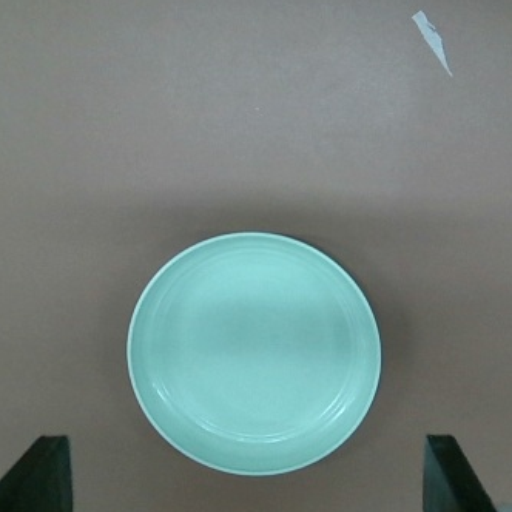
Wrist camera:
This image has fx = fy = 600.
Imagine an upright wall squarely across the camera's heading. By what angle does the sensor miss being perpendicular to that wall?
~12 degrees

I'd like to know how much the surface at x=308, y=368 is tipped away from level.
~2 degrees

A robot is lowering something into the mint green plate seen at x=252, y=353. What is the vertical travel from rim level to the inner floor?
~22 millimetres

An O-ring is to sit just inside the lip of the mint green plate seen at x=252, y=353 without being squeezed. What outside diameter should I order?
~187 millimetres

